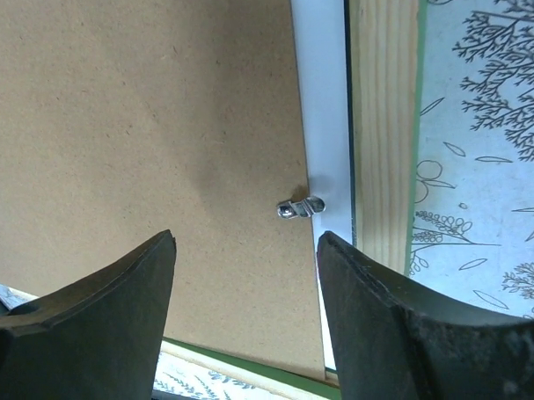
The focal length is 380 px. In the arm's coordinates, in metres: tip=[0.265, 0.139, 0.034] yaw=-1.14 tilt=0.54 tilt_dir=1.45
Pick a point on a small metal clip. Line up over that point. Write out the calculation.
Small metal clip: at (291, 208)
Going straight down, the gripper lands at: (266, 211)
Error right in the image ≈ 0.011 m
Error up in the image ≈ 0.007 m
Image right, in the arm's axes = (cos(yaw), sin(yaw)) = (cos(-1.14), sin(-1.14)) = (0.418, -0.909)
Image up, in the arm's axes = (-sin(yaw), cos(yaw)) = (0.909, 0.418)
Move = error right × image right + error up × image up = 0.011 × (0.418, -0.909) + 0.007 × (0.909, 0.418) = (0.011, -0.007) m
New position = tip + move = (0.265, 0.139) + (0.011, -0.007) = (0.276, 0.132) m
Length of the move = √(0.011² + (-0.007)²) = 0.013 m
Already lined up (within 0.02 m)? 0.013 < 0.02, so yes
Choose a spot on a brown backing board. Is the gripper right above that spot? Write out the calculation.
Brown backing board: at (84, 100)
Going straight down, the gripper lands at: (266, 211)
Error right in the image ≈ -0.090 m
Error up in the image ≈ 0.037 m
Image right, in the arm's axes = (cos(yaw), sin(yaw)) = (cos(-1.14), sin(-1.14)) = (0.418, -0.909)
Image up, in the arm's axes = (-sin(yaw), cos(yaw)) = (0.909, 0.418)
Move = error right × image right + error up × image up = -0.090 × (0.418, -0.909) + 0.037 × (0.909, 0.418) = (-0.004, 0.097) m
New position = tip + move = (0.265, 0.139) + (-0.004, 0.097) = (0.261, 0.236) m
Length of the move = √((-0.004)² + 0.097²) = 0.097 m
Lined up (within 0.02 m)? 0.097 ≥ 0.02, so no
